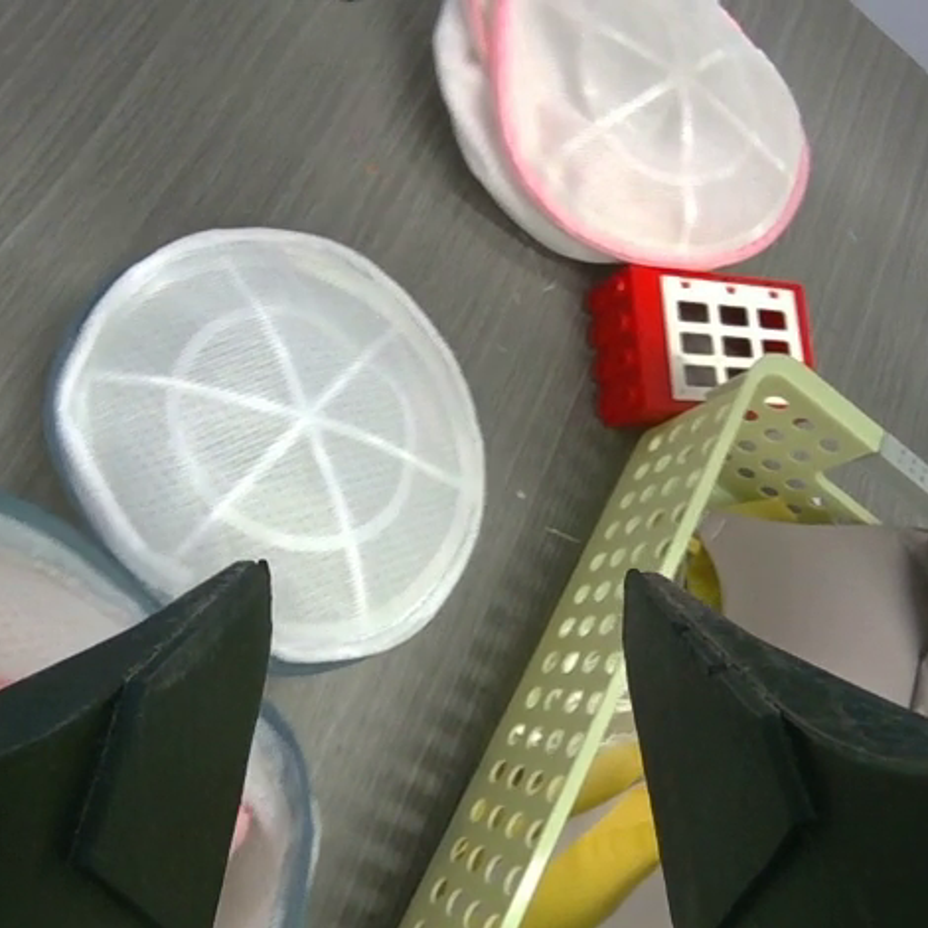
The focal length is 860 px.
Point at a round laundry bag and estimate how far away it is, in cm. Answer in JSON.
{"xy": [269, 433], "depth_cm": 28.6}
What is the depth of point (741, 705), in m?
0.087
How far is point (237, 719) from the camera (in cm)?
12.7
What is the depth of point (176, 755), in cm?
10.0
